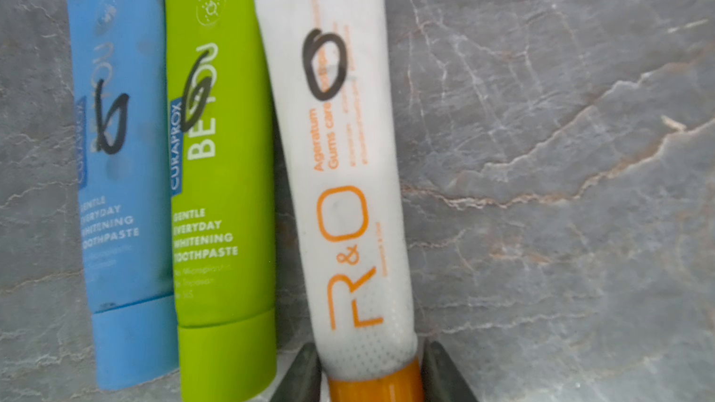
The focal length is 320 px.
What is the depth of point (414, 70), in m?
0.117
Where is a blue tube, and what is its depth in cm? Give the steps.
Location: (121, 184)
Opposite edges: (78, 170), (168, 165)
Span in pixels = √((168 − 78)² + (170 − 165)²) = 90 px
Real span ≈ 3.2 cm
Depth = focal length × real span ÷ span in pixels = 320 × 3.2 ÷ 90 = 11.4 cm
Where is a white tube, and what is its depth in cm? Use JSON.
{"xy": [342, 135], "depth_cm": 8.8}
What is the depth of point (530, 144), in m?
0.109
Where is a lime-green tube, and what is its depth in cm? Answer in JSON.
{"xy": [220, 184], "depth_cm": 10.0}
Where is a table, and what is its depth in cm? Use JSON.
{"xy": [606, 87], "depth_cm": 10.7}
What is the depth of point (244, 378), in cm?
9.3
